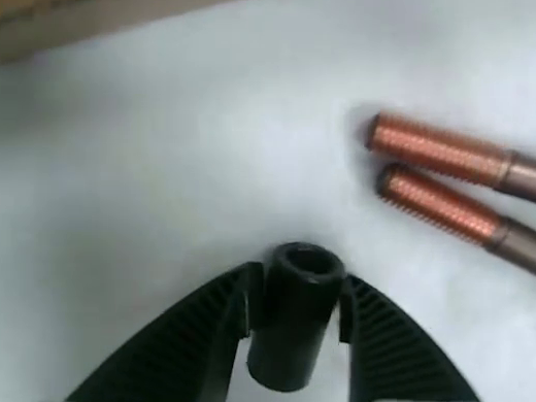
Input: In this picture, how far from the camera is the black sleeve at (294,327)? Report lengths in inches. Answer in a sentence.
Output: The z-distance from the camera to the black sleeve at (294,327) is 4.4 in.
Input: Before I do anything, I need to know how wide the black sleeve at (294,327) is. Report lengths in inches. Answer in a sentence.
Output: From the image, the width of the black sleeve at (294,327) is estimated at 0.7 in.
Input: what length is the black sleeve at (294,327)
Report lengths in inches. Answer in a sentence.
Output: The object referred to as the black sleeve at (294,327) is roughly 1.6 in long.
